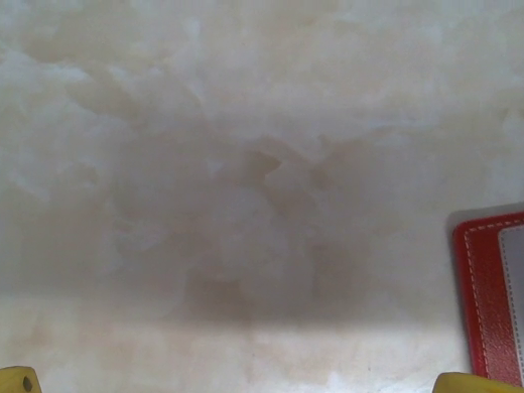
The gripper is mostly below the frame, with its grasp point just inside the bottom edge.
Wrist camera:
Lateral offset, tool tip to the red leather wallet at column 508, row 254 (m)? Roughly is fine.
right: 0.10

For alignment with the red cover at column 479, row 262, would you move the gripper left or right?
right

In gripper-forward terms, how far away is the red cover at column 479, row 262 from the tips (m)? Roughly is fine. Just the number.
0.06

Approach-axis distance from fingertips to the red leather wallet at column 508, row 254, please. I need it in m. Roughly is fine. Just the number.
0.06

